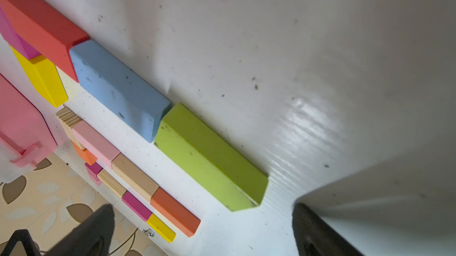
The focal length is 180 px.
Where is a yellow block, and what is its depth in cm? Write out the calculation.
Location: (155, 222)
Endpoints: (149, 217), (173, 239)
Apparent size = sqrt((173 - 149)**2 + (239 - 217)**2) = 33 px
Real size ~ 5.6 cm
Depth = focal length * real size / apparent size = 180 * 5.6 / 33 = 30.5 cm
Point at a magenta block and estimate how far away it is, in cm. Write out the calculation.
Location: (130, 200)
Endpoints: (124, 194), (149, 217)
Apparent size = sqrt((149 - 124)**2 + (217 - 194)**2) = 34 px
Real size ~ 5.7 cm
Depth = focal length * real size / apparent size = 180 * 5.7 / 34 = 30.2 cm
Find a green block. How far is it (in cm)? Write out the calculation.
Location: (193, 146)
Endpoints: (162, 119), (260, 203)
Apparent size = sqrt((260 - 162)**2 + (203 - 119)**2) = 129 px
Real size ~ 5.9 cm
Depth = focal length * real size / apparent size = 180 * 5.9 / 129 = 8.2 cm
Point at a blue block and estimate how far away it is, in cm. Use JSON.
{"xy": [123, 92], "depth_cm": 9.4}
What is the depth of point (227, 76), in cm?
7.0
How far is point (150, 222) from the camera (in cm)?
31.3
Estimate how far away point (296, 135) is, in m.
0.070
